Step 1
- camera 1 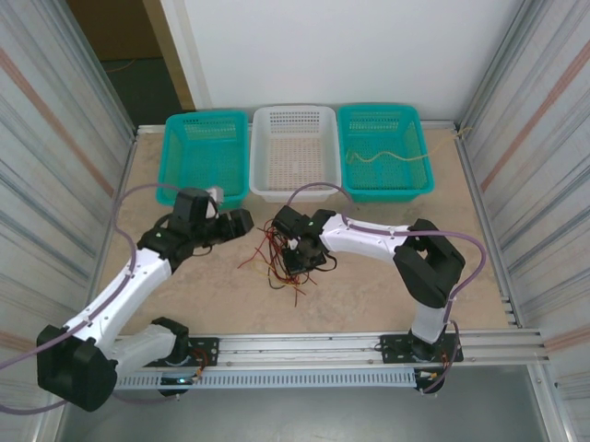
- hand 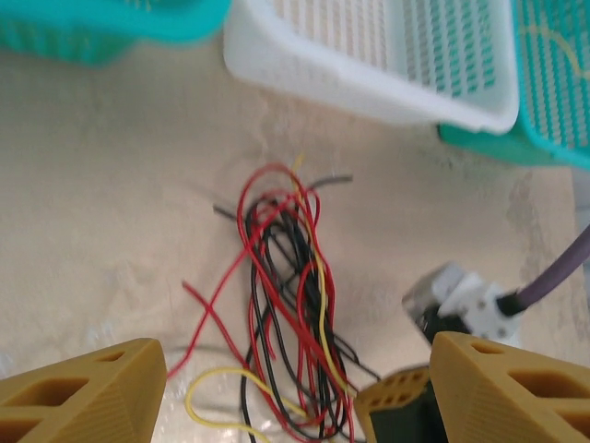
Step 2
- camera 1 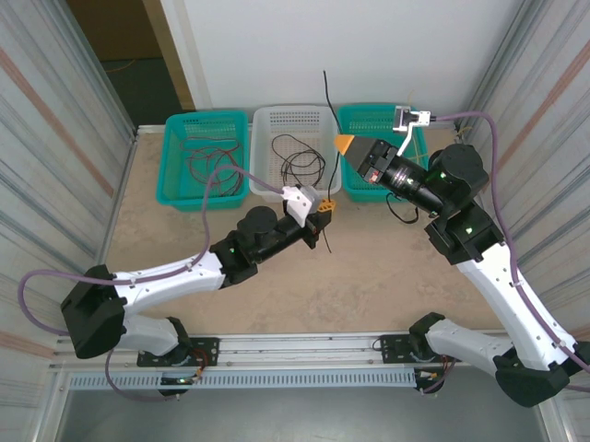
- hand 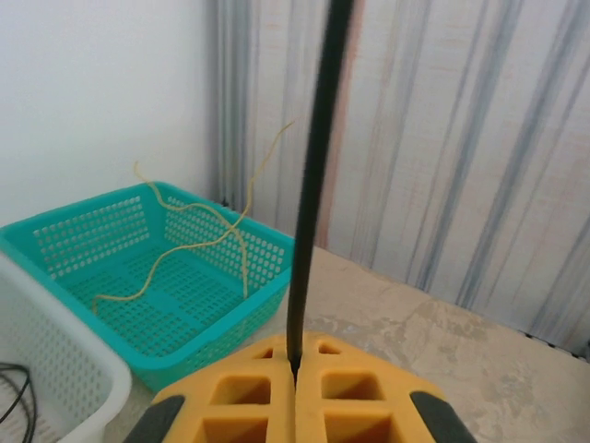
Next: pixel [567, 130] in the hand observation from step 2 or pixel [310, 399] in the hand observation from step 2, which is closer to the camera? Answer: Closer: pixel [310, 399] in the hand observation from step 2
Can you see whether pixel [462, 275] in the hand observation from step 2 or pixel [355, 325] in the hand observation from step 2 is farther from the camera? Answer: Pixel [462, 275] in the hand observation from step 2, by depth.
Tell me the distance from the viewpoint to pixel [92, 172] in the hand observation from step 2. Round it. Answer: 25 inches from the camera.
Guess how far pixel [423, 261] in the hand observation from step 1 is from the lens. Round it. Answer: Around 15 inches.
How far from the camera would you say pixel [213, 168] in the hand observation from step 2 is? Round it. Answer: Pixel [213, 168] in the hand observation from step 2 sits about 35 inches away.
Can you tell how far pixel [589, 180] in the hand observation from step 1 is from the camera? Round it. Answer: It's about 26 inches away.
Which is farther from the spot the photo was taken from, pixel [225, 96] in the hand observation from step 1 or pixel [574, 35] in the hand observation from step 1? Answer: The more distant is pixel [574, 35] in the hand observation from step 1.
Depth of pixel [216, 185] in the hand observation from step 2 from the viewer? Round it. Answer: Approximately 35 inches.
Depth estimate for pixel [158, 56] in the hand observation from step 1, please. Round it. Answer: About 10 inches from the camera.
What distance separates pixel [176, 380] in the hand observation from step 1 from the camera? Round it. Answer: The camera is 9 inches from pixel [176, 380] in the hand observation from step 1.
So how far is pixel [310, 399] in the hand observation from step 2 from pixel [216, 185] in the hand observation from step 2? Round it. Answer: Around 34 inches, point to point.
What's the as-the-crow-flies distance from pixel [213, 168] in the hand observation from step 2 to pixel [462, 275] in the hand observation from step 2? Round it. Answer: It's about 23 inches.
